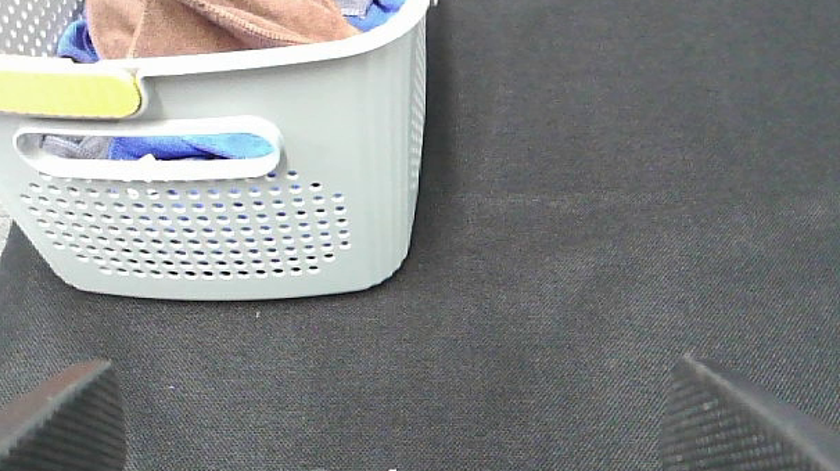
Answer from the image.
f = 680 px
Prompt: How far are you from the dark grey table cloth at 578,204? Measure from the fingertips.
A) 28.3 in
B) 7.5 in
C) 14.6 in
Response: C

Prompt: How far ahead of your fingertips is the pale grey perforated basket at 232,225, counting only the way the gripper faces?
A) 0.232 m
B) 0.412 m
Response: A

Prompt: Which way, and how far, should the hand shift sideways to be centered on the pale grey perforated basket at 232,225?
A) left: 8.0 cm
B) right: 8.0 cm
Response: A

